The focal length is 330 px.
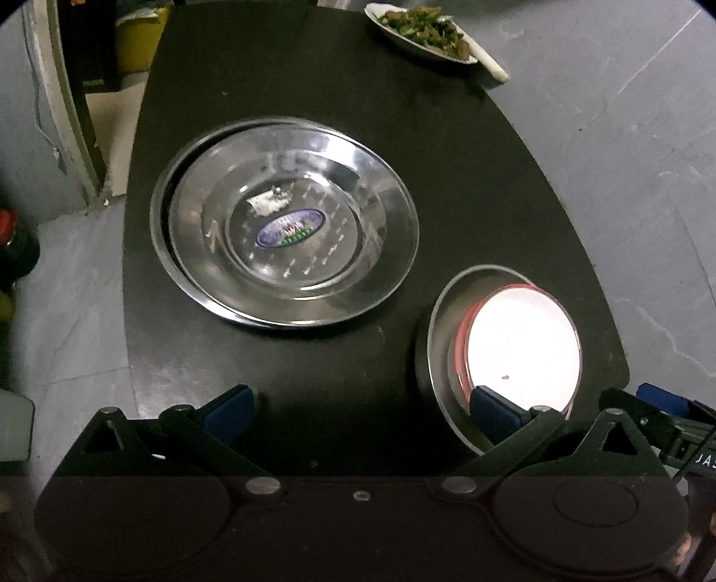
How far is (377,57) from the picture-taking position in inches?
14.41

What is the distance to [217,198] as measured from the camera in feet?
0.648

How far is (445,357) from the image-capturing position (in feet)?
0.574

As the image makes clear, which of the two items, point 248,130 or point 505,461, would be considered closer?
point 505,461

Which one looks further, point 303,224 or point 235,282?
point 303,224

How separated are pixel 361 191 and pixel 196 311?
0.140 metres

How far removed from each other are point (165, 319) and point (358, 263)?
127 millimetres

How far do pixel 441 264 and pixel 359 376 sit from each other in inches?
4.47

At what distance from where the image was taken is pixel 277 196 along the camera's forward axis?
0.724ft

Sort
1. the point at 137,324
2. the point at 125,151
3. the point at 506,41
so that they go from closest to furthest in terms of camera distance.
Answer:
the point at 137,324 → the point at 506,41 → the point at 125,151

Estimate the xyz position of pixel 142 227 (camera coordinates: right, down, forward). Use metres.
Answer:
(-0.147, -0.054, 0.185)

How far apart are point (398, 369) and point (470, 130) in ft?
1.055

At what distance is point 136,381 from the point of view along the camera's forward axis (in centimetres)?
15.5

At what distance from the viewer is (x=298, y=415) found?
0.595ft

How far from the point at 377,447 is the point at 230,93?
323 millimetres

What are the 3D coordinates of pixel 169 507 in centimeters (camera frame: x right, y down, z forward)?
(-3.5, 3.6, 4.5)

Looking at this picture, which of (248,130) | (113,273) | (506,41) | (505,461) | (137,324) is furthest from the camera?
(113,273)

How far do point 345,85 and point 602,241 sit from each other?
364 mm

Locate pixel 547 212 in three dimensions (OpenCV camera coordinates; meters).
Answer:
(0.229, -0.118, 0.358)

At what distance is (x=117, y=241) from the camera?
0.851 m

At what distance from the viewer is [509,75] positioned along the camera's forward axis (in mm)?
390

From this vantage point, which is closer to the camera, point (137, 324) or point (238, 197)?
point (137, 324)

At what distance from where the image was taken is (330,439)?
182mm
